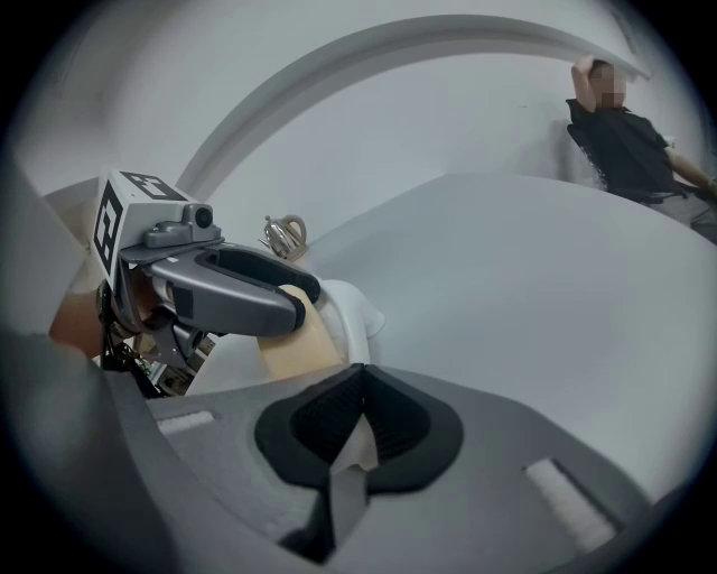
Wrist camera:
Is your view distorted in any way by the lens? Yes, it has strong fisheye distortion, with straight edges curving and the corners going black.
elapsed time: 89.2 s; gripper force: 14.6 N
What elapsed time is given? 89.2 s
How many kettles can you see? There is one kettle in view.
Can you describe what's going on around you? A gripper's dark, ribbed fingers are in the foreground, with a thin pale piece between them, and a second gripper carrying a white block with black-and-white markers is holding a flat, light yellowish object. Behind them is a large pale tabletop with a shiny metal kettle near its far edge. A man in a dark shirt sits on a chair by the white wall at the upper right, with one arm raised to his head.
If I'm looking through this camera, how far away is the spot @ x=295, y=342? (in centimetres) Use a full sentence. The spot @ x=295, y=342 sits 11.8 cm from the camera.
